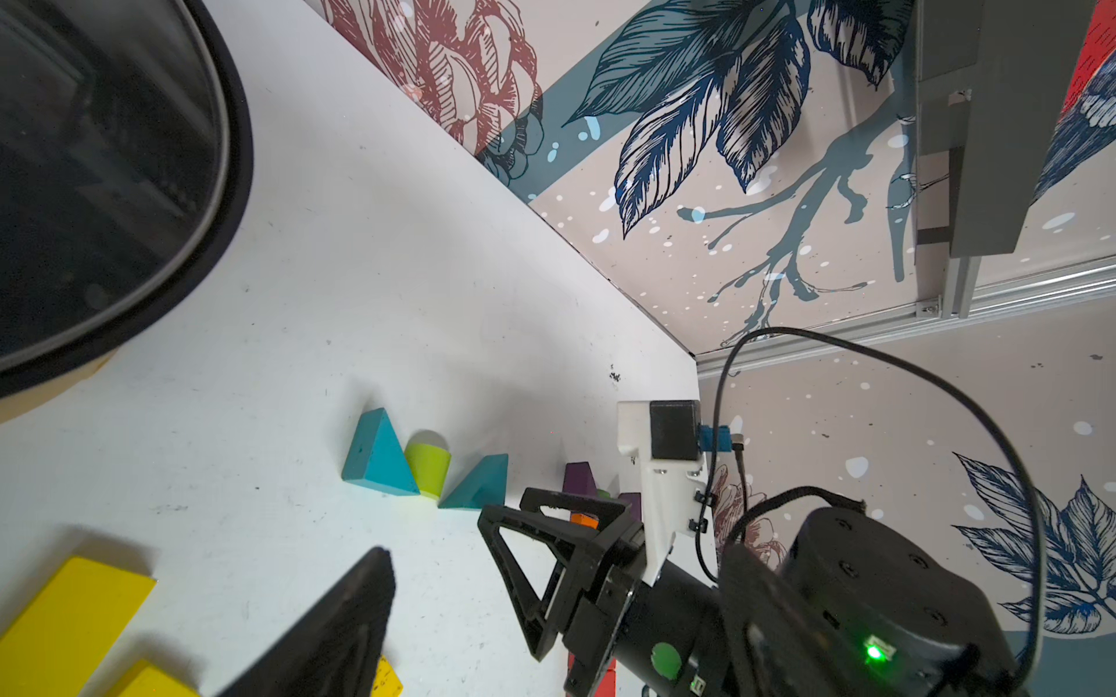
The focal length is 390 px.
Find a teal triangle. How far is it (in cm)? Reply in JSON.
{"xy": [378, 468], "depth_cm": 23.2}
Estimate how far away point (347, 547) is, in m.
0.236
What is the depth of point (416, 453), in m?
0.274
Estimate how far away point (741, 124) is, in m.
0.420
